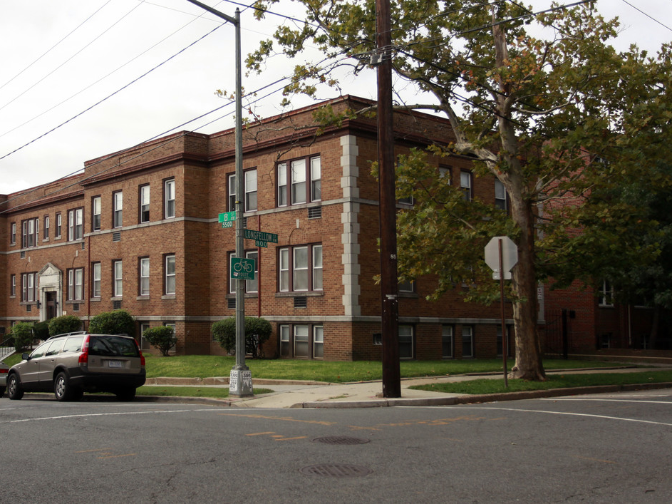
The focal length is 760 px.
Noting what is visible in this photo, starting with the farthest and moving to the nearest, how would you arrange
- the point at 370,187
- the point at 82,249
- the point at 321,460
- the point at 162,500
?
the point at 82,249, the point at 370,187, the point at 321,460, the point at 162,500

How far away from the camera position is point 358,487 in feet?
21.6

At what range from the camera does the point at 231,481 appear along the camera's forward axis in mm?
6711

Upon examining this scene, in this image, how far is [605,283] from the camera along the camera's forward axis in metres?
35.6

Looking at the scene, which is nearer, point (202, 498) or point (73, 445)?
point (202, 498)

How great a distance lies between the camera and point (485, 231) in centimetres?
1753

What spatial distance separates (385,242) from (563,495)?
921 centimetres

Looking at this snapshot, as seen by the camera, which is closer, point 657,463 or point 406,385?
point 657,463

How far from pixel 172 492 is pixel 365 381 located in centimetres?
1293

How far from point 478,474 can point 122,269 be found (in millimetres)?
29008

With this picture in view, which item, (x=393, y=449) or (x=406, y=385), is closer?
(x=393, y=449)

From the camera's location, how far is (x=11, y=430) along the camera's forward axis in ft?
33.3

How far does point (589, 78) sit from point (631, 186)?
14.2 m

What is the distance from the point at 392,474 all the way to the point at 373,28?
13.1m

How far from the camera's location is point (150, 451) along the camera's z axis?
8.18 meters

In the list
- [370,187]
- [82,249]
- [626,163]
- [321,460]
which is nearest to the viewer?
[321,460]

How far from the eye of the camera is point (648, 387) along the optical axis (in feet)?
62.6

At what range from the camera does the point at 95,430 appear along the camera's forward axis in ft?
32.9

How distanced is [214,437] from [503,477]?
147 inches

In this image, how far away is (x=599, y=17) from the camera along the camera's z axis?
17068 mm

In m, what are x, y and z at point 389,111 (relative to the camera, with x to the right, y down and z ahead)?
(1.06, -2.81, 15.40)

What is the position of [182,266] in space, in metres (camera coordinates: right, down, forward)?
(-6.19, 0.58, 30.46)

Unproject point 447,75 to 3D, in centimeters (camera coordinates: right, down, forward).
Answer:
(267, -424, 1866)
